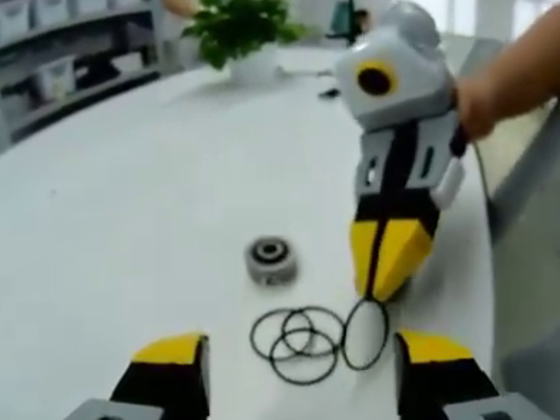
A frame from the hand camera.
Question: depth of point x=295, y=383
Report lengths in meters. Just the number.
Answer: 0.166

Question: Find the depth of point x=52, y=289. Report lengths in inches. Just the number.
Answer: 9.1

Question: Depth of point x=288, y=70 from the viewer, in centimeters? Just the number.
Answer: 104.1

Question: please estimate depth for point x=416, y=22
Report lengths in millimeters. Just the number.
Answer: 160

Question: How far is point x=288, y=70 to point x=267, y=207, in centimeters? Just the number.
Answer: 88.3

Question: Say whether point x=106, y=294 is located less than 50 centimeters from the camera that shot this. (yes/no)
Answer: Yes.

